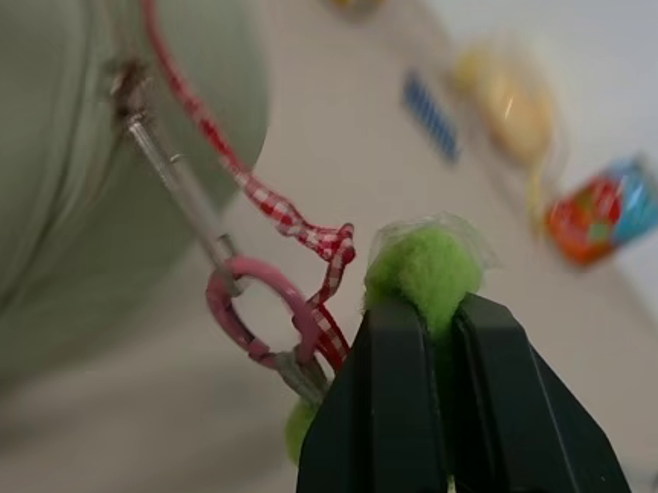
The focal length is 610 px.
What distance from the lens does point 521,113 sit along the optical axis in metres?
0.490

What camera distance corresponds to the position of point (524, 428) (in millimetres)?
65

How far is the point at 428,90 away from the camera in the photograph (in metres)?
0.487

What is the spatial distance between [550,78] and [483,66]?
0.095m

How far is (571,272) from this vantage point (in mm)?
469

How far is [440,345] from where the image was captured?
0.275ft

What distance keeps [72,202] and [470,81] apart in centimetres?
43.7

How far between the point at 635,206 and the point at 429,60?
0.697 feet

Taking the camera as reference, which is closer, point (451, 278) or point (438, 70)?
point (451, 278)

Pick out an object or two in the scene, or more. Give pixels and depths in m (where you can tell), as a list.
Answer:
- pink clasp [258, 315]
- green plush keychain [420, 266]: 0.088 m

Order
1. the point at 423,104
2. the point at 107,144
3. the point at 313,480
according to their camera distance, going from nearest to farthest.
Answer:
the point at 313,480
the point at 107,144
the point at 423,104

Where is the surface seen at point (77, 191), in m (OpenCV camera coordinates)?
(-0.043, -0.010, 0.107)

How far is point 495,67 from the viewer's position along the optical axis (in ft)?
1.610

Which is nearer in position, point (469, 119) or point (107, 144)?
point (107, 144)

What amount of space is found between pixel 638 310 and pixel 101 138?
514 millimetres

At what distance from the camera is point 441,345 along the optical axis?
84 mm

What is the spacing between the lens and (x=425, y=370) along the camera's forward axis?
72 millimetres

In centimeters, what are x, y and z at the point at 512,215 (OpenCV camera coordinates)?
(14.3, -2.4, 46.1)
